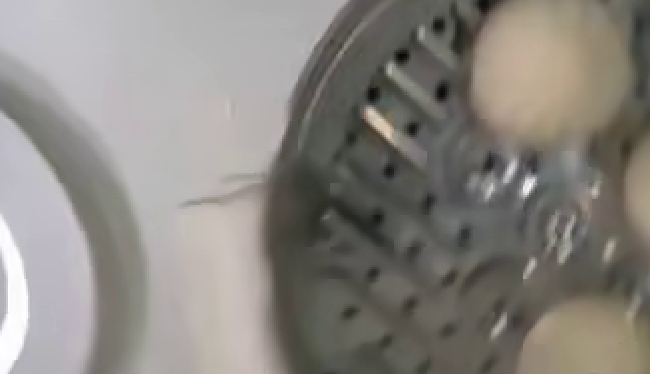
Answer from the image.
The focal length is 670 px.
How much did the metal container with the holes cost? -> Can't tell from the photo.
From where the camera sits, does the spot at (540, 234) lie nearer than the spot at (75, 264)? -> Yes
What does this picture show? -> It shows a close, blurry view of pale, rounded bun-like items in a shiny metal container with small holes, on a light surface.
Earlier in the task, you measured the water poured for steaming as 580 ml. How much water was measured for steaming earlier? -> 580 ml
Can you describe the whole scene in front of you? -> A round, dark metal container with rows of small holes fills the right side, holding pale rounded items that look like buns, with bright reflections on the metal. It rests on a light surface, and part of a curved grey-green band with a white area inside it shows at the left edge. The view is blurry.
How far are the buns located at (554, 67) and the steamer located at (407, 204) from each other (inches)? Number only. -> 4
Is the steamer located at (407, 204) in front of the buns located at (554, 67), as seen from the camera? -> No
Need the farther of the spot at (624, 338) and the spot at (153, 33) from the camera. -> spot at (153, 33)
